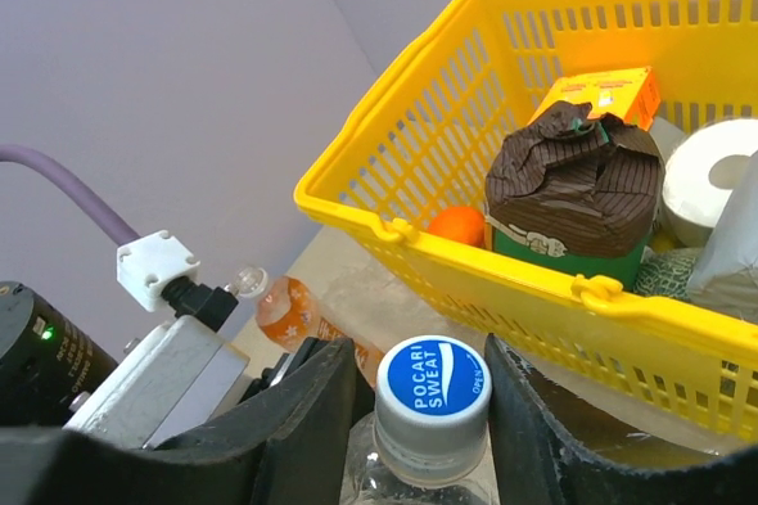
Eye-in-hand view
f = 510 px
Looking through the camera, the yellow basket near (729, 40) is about 412 mm away.
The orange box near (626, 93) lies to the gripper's right.
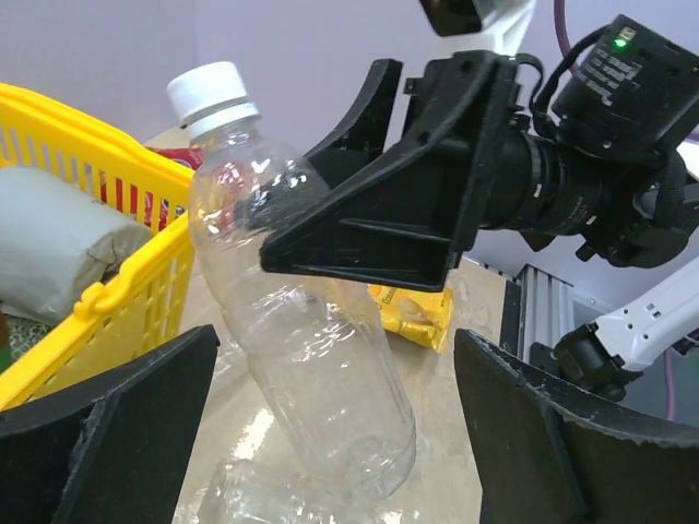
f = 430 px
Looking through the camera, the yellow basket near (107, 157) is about 370 mm away.
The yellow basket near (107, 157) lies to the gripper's left.
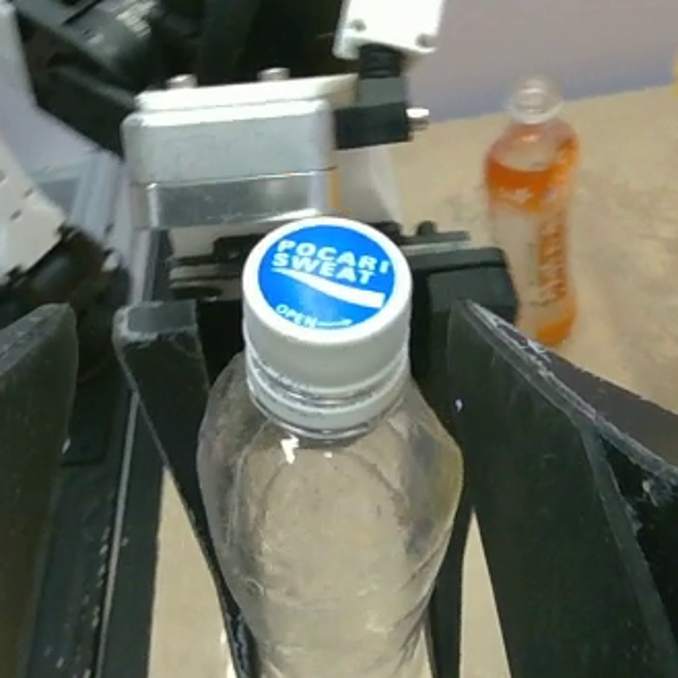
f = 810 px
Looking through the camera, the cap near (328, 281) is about 137 mm away.
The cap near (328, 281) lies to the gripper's right.
